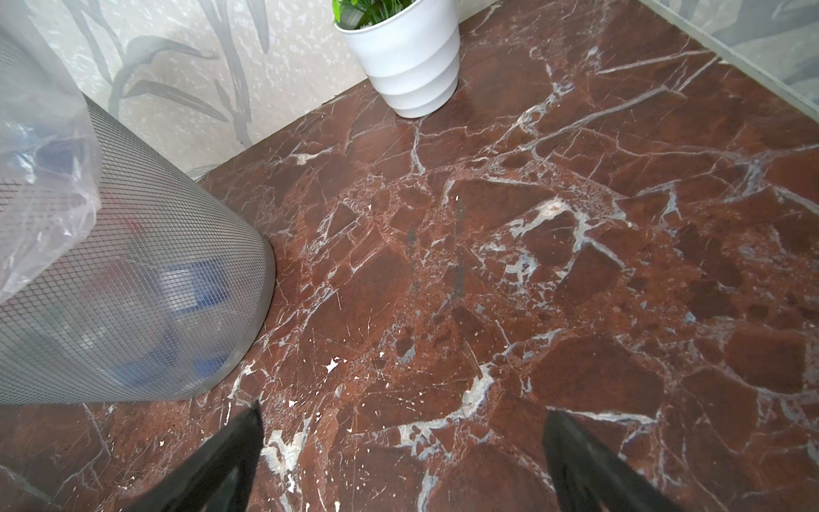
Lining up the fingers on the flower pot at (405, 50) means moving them 1.1 centimetres right and 13.1 centimetres up.
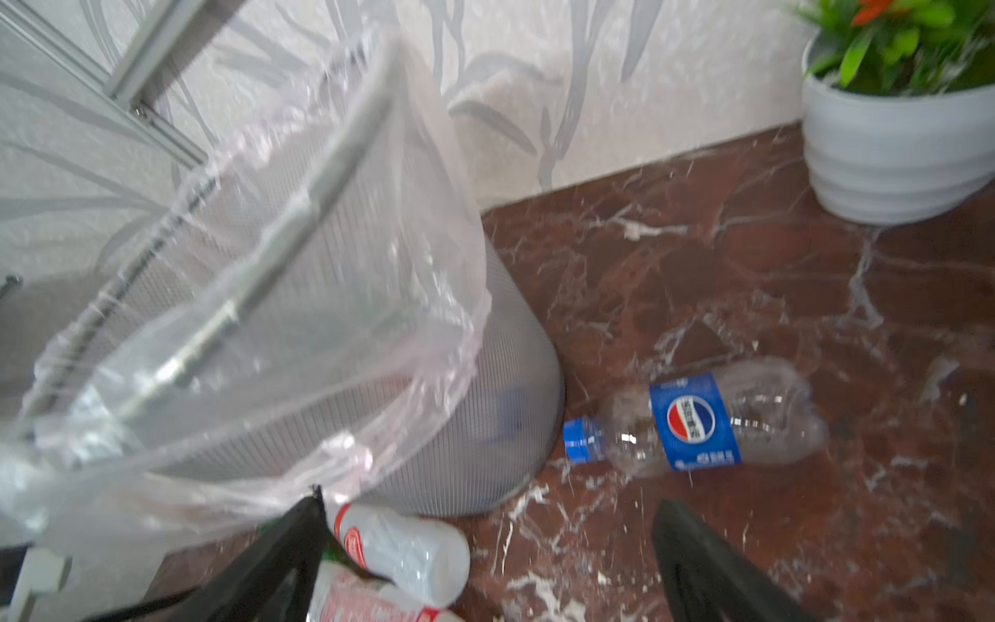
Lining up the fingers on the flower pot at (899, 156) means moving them 26.4 centimetres right and 7.1 centimetres up.
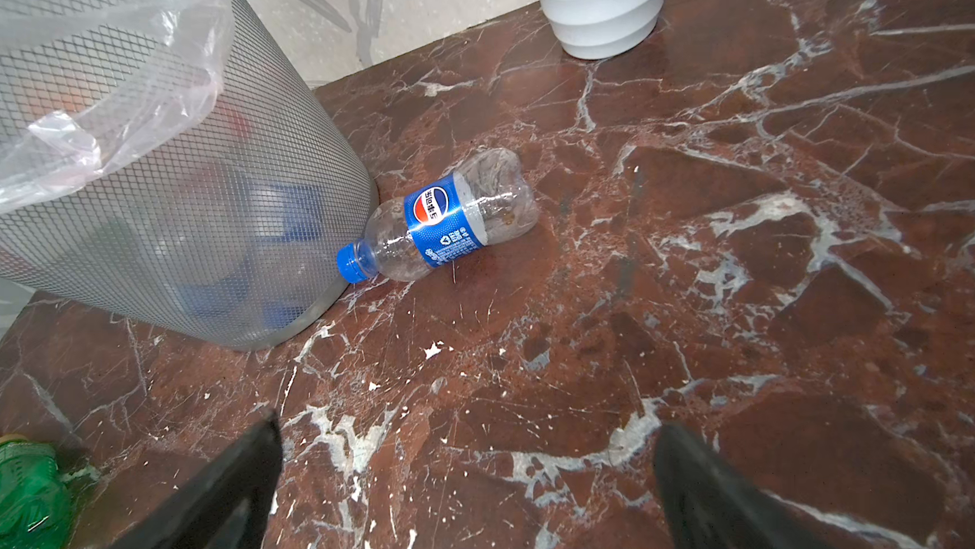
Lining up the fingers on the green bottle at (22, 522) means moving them 33.8 centimetres left and 23.7 centimetres down.
